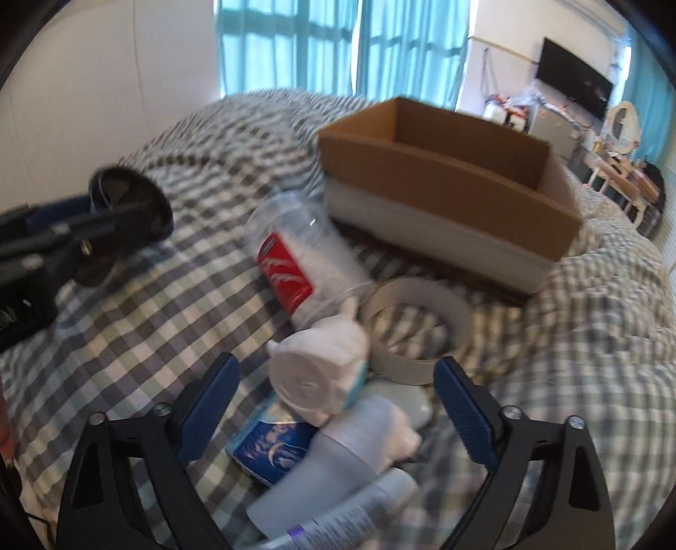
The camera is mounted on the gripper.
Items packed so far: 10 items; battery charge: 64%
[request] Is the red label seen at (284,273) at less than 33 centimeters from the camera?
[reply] Yes.
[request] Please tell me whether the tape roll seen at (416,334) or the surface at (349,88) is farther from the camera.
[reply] surface at (349,88)
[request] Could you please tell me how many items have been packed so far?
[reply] So far, 10 items have been packed.
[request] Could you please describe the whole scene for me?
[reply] A robot gripper with dark, blue-padded fingers is reaching over a bed or similar surface covered in a checkered cloth. On the cloth are an open cardboard box, a clear container with a red label, a pale ring like a roll of tape, and a small pile of mostly white items. Behind them are teal curtains, a wall-mounted screen and some furniture with a mirror.
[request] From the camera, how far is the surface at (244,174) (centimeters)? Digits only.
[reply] 23.5
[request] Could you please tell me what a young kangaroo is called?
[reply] A young kangaroo is called a joey.
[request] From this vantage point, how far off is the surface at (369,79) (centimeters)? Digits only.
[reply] 180.1
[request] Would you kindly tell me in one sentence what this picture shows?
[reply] The picture shows a gripper above a cluster of small household items and an open cardboard box on a checkered cloth in a room.
